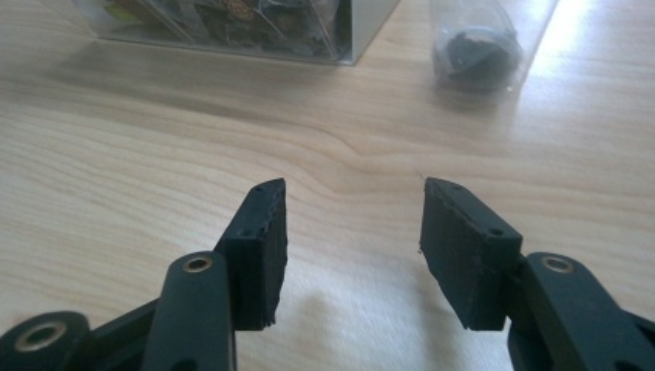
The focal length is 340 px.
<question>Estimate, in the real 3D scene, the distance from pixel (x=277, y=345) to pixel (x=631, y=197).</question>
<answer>Roughly 0.144 m</answer>
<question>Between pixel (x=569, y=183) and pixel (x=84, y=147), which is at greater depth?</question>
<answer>Pixel (x=84, y=147)</answer>
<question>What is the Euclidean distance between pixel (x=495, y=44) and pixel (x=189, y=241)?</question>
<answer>Roughly 0.161 m</answer>
